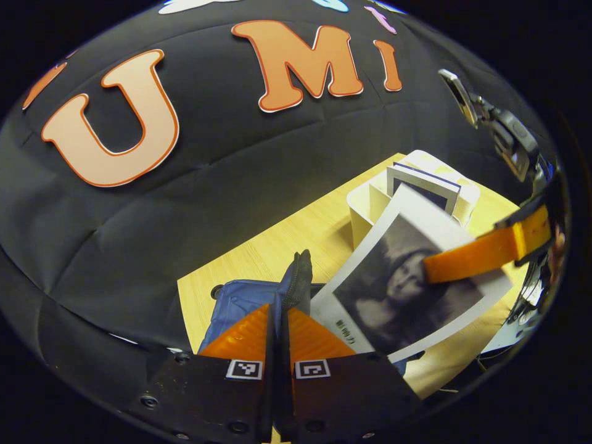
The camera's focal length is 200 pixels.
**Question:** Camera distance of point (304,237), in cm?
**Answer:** 59.7 cm

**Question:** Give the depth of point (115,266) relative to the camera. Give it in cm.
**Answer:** 36.6 cm

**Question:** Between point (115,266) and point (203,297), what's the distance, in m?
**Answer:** 0.292 m

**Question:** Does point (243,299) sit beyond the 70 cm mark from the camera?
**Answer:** No

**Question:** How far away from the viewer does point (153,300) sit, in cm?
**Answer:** 48.4 cm

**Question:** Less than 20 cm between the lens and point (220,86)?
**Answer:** No

